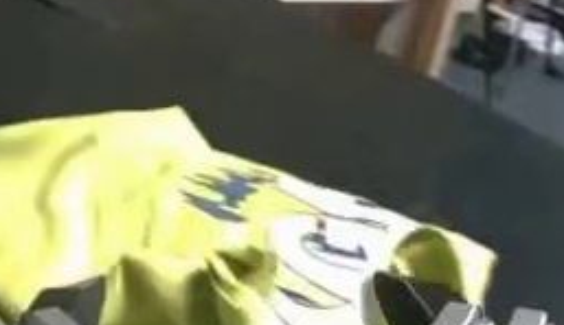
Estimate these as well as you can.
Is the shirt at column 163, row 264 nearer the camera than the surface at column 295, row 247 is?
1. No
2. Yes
2.
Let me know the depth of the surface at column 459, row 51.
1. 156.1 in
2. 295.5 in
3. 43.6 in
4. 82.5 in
1.
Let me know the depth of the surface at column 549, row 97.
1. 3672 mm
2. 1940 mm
1.
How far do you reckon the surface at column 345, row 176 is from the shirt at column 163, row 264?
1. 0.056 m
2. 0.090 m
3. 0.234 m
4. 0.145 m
3.
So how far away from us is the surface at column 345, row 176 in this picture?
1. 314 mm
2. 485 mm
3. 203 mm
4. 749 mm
2.
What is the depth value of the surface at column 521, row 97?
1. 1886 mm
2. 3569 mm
2.
